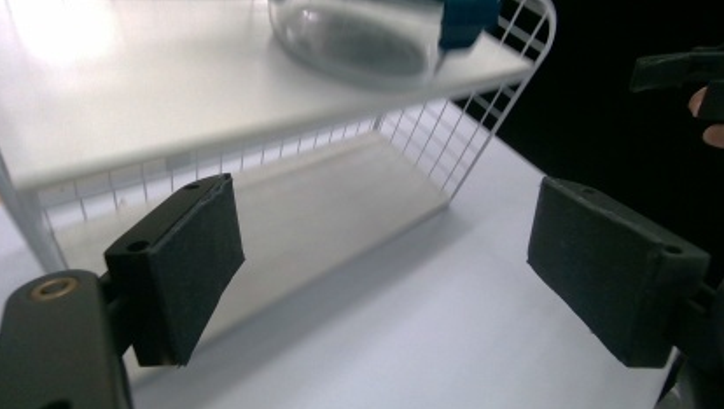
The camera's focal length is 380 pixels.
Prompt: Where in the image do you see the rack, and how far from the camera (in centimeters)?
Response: (165,102), 18cm

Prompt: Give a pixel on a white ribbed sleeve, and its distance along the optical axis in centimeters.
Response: can't see any white ribbed sleeve

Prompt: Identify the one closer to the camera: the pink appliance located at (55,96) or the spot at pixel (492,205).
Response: not in the image

